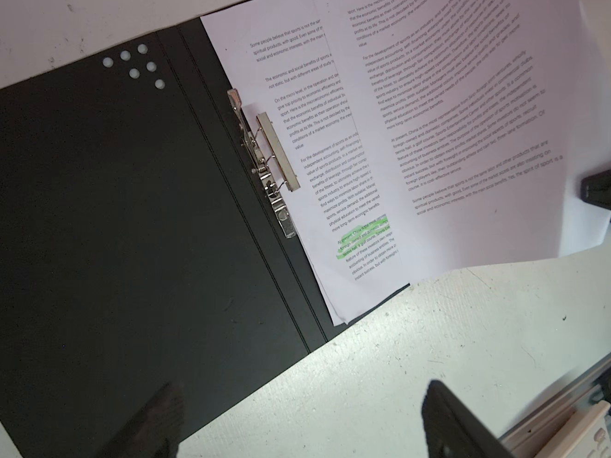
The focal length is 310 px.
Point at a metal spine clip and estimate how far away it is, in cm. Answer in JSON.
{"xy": [265, 129], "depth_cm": 26.9}
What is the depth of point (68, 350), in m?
0.250
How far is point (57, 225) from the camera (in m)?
0.248
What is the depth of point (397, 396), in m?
0.330
